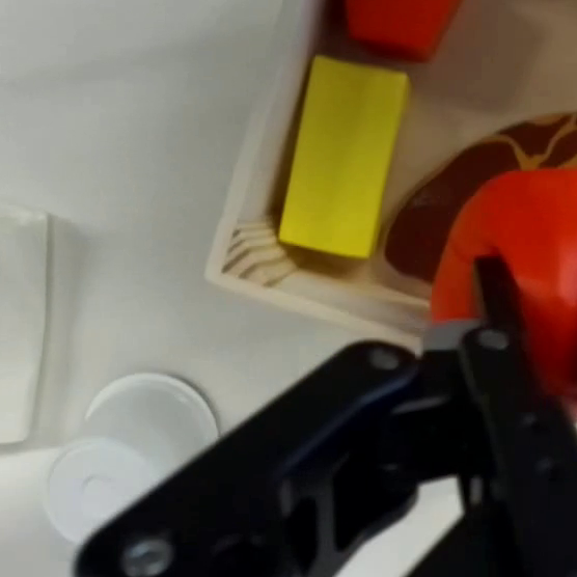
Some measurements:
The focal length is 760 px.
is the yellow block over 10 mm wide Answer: yes
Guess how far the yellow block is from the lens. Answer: about 231 mm
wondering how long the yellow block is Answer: about 58 mm
